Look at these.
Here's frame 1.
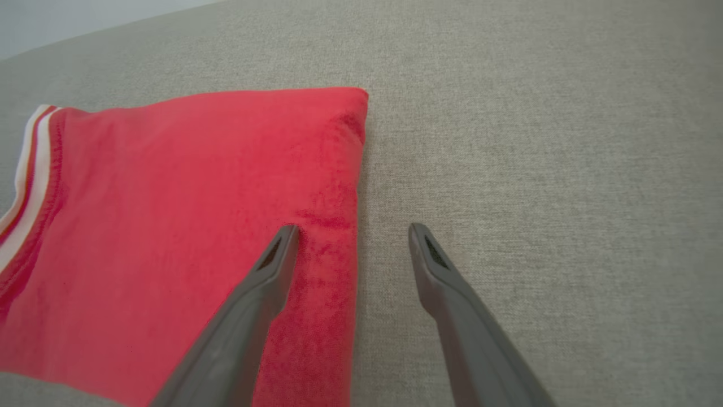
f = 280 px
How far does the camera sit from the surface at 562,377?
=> ~4.3 inches
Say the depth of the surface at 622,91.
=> ~6.1 inches
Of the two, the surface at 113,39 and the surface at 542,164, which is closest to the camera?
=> the surface at 542,164
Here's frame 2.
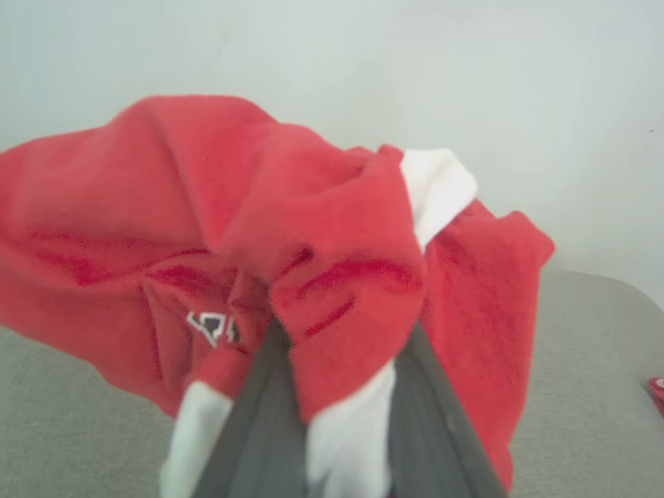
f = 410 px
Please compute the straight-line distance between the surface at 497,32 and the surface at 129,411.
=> ~21.4 inches
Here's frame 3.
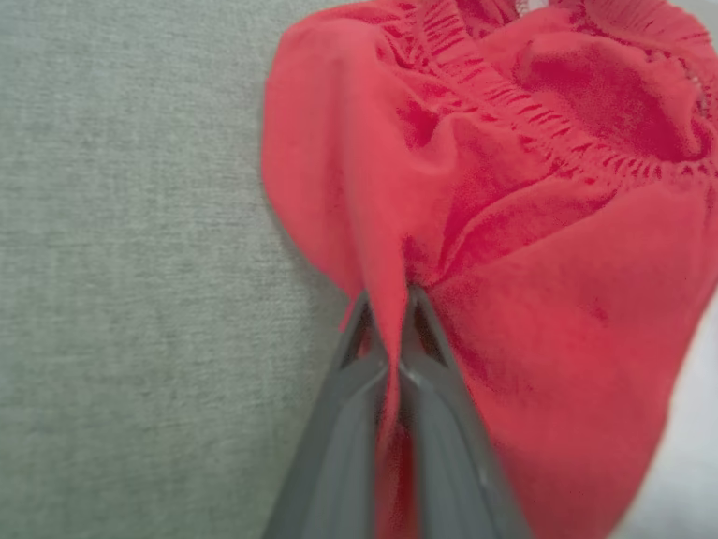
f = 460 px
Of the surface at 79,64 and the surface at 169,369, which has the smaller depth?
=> the surface at 169,369
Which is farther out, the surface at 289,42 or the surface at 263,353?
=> the surface at 289,42
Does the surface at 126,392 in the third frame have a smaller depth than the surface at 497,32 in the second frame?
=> yes
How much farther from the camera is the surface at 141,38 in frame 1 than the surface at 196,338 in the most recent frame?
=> 7.2 inches
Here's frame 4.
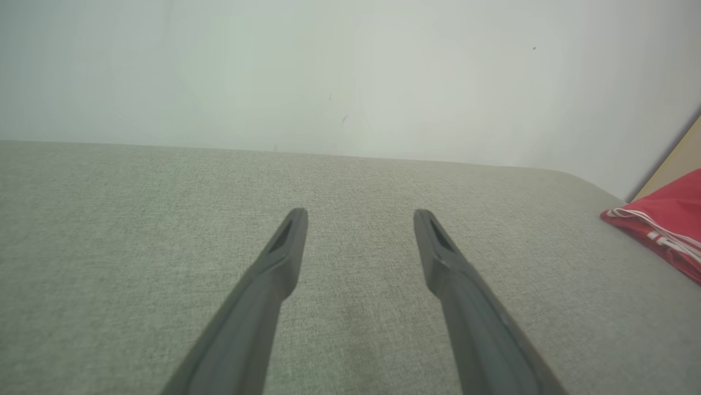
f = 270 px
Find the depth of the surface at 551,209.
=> ~12.1 inches
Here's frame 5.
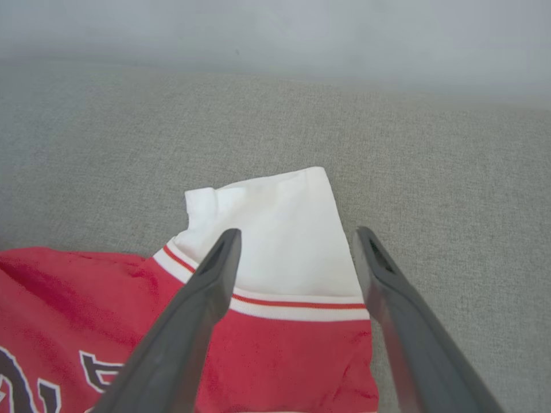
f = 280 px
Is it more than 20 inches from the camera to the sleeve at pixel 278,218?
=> no
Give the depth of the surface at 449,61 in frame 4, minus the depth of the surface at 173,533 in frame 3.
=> 16.0 inches
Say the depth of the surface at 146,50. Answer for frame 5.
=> ~20.0 inches
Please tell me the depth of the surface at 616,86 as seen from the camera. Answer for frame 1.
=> ~6.2 inches
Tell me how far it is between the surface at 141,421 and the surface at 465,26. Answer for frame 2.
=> ~20.2 inches
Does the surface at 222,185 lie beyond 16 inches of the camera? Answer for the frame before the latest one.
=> no
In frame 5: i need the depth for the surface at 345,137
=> ~10.2 inches
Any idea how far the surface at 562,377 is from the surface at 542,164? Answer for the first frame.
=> ~3.9 inches
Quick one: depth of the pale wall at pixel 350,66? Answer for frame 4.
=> ~17.8 inches
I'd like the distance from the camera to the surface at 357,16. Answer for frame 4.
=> ~16.3 inches
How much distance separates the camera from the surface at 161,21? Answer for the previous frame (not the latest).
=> ~13.5 inches
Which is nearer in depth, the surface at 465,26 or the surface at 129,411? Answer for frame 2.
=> the surface at 129,411
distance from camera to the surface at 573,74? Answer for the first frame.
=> ~6.5 inches
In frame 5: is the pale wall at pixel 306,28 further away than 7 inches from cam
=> yes
